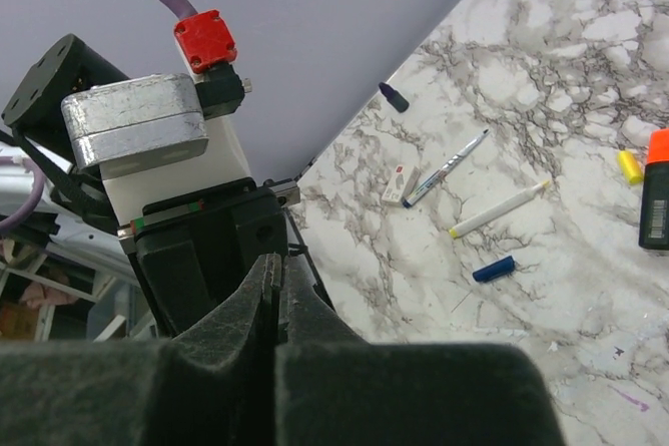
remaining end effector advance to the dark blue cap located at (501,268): 0.146 m
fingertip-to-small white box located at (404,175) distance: 0.448 m
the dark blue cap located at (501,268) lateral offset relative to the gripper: 0.204 m to the right
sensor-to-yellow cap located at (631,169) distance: 0.377 m
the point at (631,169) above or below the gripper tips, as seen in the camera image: above
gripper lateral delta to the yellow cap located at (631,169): 0.297 m to the right
